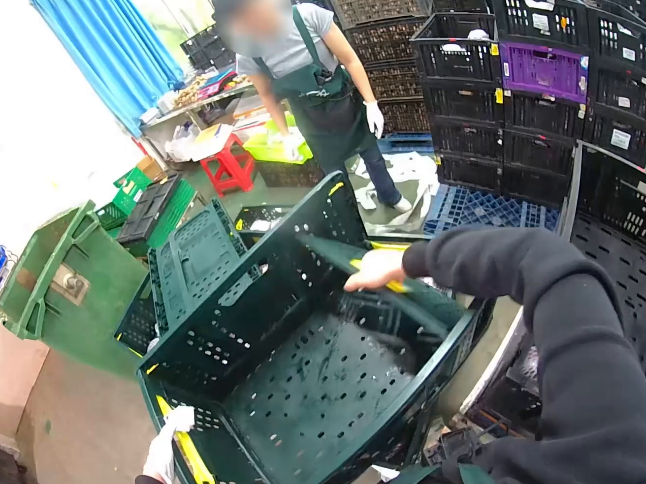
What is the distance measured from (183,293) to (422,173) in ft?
4.999

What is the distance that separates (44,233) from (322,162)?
1751 millimetres

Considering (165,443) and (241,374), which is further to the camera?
(241,374)

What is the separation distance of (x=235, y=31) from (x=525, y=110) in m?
1.217

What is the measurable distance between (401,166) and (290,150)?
901mm

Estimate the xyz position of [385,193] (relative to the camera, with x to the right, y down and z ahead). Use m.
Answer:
(0.340, -0.263, 1.601)

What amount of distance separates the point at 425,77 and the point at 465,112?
235mm

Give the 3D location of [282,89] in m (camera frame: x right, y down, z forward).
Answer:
(-0.148, -0.607, 1.084)

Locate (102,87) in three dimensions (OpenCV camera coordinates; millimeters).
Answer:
(-2107, -1575, 2093)

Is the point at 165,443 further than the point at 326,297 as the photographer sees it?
No

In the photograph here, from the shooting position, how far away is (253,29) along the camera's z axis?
94.4 cm

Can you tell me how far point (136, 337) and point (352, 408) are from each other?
963 mm

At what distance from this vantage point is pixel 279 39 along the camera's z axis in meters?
0.925

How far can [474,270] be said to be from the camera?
30.6cm

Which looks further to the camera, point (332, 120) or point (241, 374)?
point (332, 120)

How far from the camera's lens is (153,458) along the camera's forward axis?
31.2 centimetres

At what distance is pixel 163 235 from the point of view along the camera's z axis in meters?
1.704

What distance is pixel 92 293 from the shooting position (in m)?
1.085

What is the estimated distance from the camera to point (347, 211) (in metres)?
0.683

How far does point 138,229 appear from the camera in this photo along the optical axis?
5.216 feet

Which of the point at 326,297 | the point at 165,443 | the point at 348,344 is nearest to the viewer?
the point at 165,443

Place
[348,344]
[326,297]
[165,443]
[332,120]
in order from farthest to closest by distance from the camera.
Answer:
[332,120]
[326,297]
[348,344]
[165,443]

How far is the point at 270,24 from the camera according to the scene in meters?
0.920
